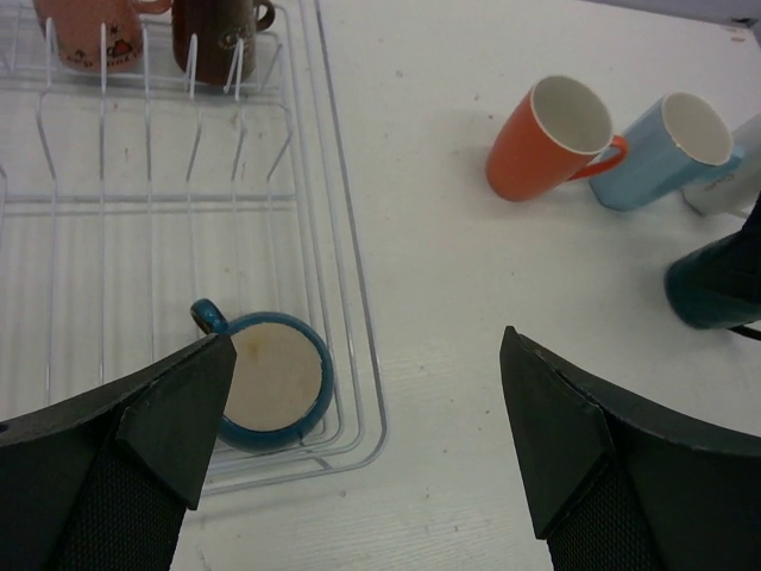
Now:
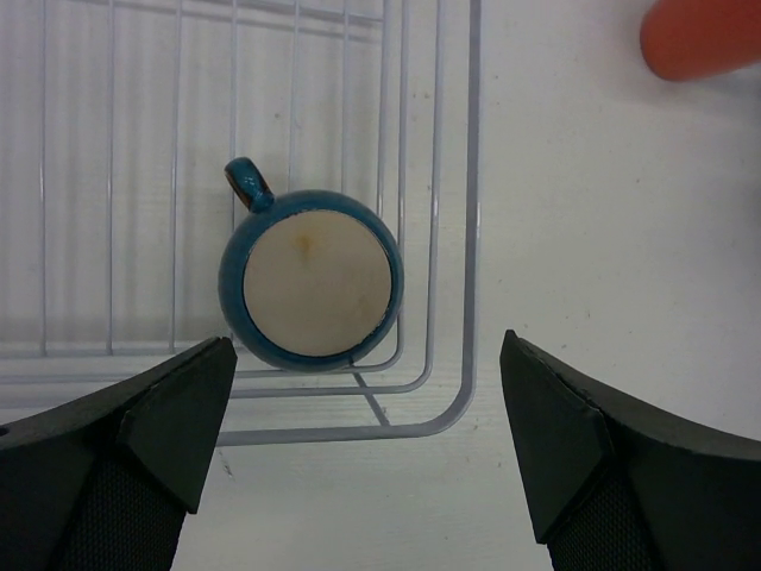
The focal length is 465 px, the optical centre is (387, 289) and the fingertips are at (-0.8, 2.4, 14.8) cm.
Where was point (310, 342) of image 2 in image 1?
[266, 419]
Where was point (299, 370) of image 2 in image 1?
[260, 449]
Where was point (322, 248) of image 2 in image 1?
[267, 350]
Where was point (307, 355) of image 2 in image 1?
[265, 431]
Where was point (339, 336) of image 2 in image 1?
[287, 412]
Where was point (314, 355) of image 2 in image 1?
[270, 429]
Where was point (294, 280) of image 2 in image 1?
[249, 375]
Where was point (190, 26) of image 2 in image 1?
[158, 220]
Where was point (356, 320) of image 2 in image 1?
[298, 398]
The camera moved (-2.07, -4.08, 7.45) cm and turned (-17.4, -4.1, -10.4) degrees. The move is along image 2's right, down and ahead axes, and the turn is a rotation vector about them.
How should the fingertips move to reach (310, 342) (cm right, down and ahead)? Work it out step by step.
In image 1: (266, 419)
Lens distortion: small
Corrected for the turn = (266, 419) rotated by (17.4, 4.1, 10.4) degrees = (296, 255)
Parallax in y = 255 - 342 = -87 px
Pixels from centre = 255 - 289 = -34 px
Depth = (focal length · move down - pixels from centre · move ahead) / parallax = (465 · (-4.08) - (-34) · 7.45) / (-87) = (-1897.2 - (-253.3)) / (-87) = -1643.9 / (-87) = 18.9 cm
Right of the camera = (x - centre x) · depth / focal length = (310 - 387) · 18.9 / 465 = -3.1 cm
Down from the camera = (y - centre y) · depth / focal length = (342 - 289) · 18.9 / 465 = 2.2 cm
Offset = (right, down, depth) - fingertips = (-3.1, 2.2, 18.9) - (-0.8, 2.4, 14.8) = (-2.3, -0.2, 4.1) cm
If I closed now, would that point be between the fingertips? no
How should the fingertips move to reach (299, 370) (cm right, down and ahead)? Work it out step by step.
In image 1: (260, 449)
Lens distortion: small
Corrected for the turn = (260, 449) rotated by (17.4, 4.1, 10.4) degrees = (288, 281)
Parallax in y = 281 - 370 = -89 px
Pixels from centre = 281 - 289 = -8 px
Depth = (focal length · move down - pixels from centre · move ahead) / parallax = (465 · (-4.08) - (-8) · 7.45) / (-89) = (-1897.2 - (-59.6)) / (-89) = -1837.6 / (-89) = 20.6 cm
Right of the camera = (x - centre x) · depth / focal length = (299 - 387) · 20.6 / 465 = -3.9 cm
Down from the camera = (y - centre y) · depth / focal length = (370 - 289) · 20.6 / 465 = 3.6 cm
Offset = (right, down, depth) - fingertips = (-3.9, 3.6, 20.6) - (-0.8, 2.4, 14.8) = (-3.1, 1.2, 5.8) cm
If I closed now, would that point be between the fingertips? no
